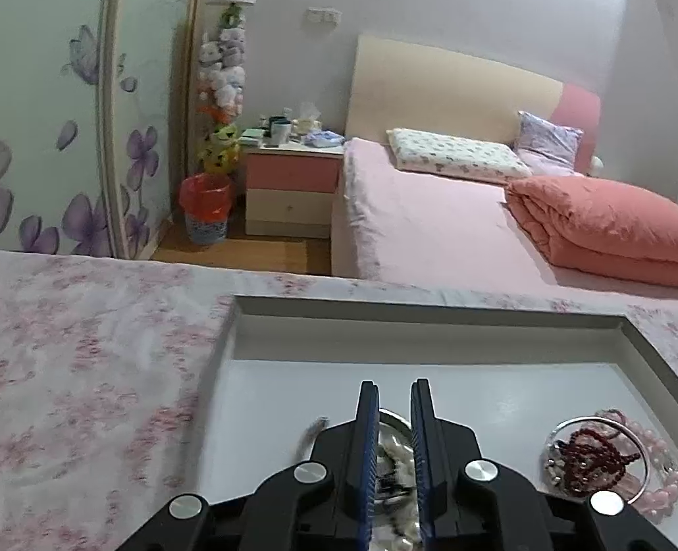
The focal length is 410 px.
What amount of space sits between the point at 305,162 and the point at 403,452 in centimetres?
175.3

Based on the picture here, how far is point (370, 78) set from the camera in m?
1.903

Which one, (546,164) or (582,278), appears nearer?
(582,278)

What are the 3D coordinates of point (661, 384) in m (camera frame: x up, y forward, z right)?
(-0.085, 0.236, 0.250)

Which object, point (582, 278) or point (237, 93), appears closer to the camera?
point (582, 278)

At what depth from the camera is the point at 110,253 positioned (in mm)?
1415

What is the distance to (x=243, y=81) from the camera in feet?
6.227

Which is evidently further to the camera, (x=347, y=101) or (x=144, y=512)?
(x=347, y=101)

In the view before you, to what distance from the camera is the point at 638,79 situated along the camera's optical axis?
1.869 metres

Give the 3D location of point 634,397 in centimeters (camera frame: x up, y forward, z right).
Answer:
(-9.7, 24.8, 23.1)

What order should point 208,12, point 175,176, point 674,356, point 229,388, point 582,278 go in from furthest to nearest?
1. point 175,176
2. point 208,12
3. point 582,278
4. point 674,356
5. point 229,388

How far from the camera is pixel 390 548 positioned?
157 millimetres

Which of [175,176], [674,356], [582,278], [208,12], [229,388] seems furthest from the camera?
[175,176]

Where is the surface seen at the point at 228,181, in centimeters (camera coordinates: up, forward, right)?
(46.1, 191.9, -55.3)

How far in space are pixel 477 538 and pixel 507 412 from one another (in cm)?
20.2

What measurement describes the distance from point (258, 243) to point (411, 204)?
2.845ft

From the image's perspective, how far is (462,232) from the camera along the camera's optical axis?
1251 millimetres

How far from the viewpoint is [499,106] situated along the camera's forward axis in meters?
1.955

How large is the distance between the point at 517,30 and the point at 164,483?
241.9 centimetres

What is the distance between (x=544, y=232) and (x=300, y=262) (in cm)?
105.6

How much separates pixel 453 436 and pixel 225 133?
2.061 m

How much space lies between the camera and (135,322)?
283 millimetres

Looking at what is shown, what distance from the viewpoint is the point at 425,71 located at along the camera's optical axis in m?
1.885
